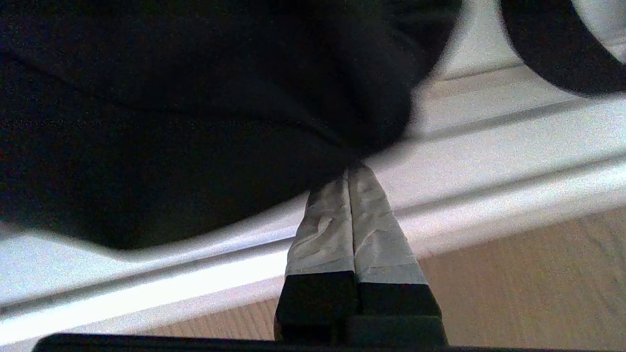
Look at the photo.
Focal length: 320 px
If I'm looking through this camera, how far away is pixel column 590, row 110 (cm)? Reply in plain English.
I'd estimate 22.0 centimeters.

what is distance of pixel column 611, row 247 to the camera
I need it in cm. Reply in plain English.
About 31.9 centimeters from the camera.

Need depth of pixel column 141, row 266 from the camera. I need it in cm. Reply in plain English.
Close to 19.1 centimeters.

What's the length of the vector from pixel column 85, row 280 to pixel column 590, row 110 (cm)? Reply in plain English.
Around 35.1 centimeters.

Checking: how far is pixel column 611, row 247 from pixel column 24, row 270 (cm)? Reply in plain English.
Looks like 49.5 centimeters.

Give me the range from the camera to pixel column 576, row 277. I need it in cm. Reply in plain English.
Depth: 31.5 centimeters.

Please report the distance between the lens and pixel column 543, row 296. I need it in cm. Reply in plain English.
The depth is 31.0 centimeters.

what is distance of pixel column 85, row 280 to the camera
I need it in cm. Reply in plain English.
Somewhere near 19.0 centimeters.

